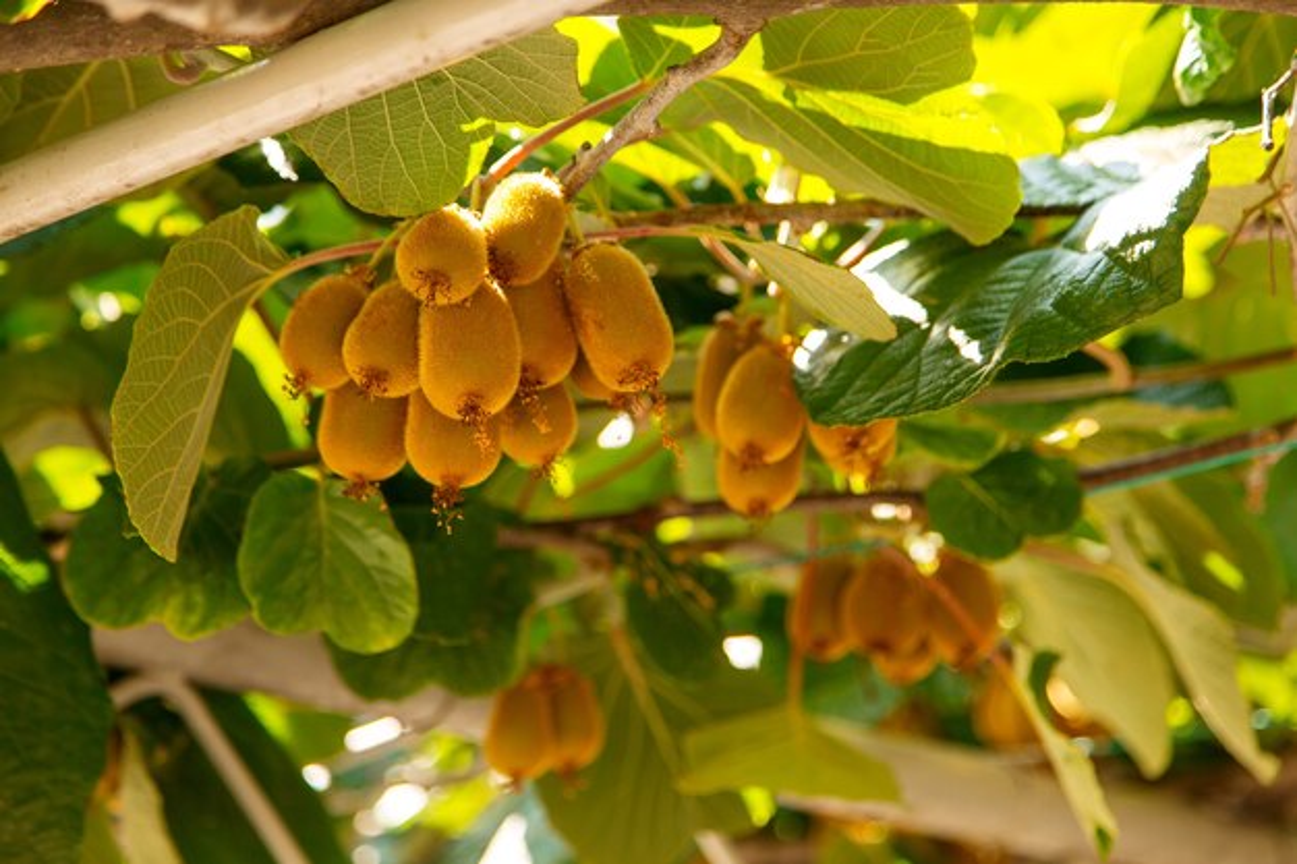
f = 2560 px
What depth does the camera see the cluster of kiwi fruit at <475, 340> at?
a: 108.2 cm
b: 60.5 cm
a
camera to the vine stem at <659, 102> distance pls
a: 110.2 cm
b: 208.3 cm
a
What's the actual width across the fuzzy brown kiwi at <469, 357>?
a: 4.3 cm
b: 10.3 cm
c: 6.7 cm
a
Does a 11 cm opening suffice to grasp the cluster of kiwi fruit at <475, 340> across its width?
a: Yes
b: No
b
